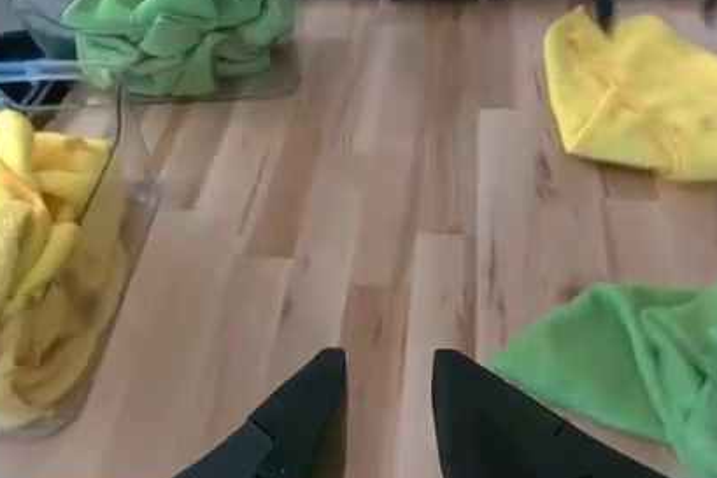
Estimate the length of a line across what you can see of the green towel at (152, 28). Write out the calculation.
Real span ≈ 19.9 cm
Edges: (70, 28), (291, 28)
Apparent span = 291 - 70 = 221 px
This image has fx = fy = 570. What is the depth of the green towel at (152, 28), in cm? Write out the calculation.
Distance from the camera = focal length × real span / apparent span = 570 × 19.9 / 221 = 51.3 cm
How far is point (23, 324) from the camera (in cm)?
30.0
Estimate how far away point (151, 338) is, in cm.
39.4
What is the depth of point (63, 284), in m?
0.339
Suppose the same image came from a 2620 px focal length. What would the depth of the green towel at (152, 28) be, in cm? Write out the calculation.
Distance from the camera = focal length × real span / apparent span = 2620 × 19.9 / 221 = 235.9 cm
